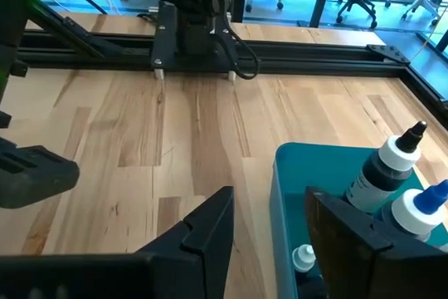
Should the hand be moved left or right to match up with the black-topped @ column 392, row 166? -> right
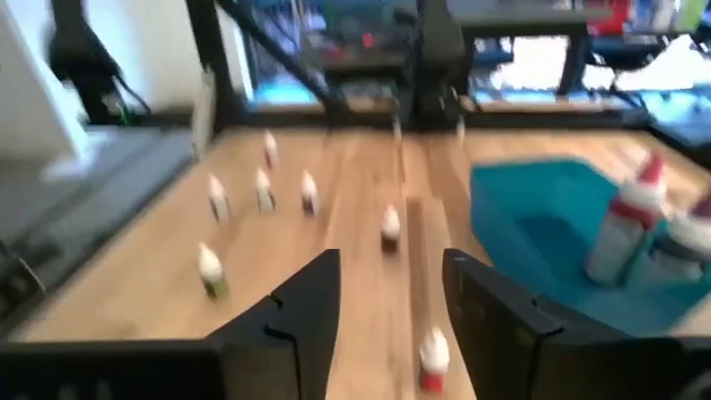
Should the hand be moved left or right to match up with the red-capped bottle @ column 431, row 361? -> right
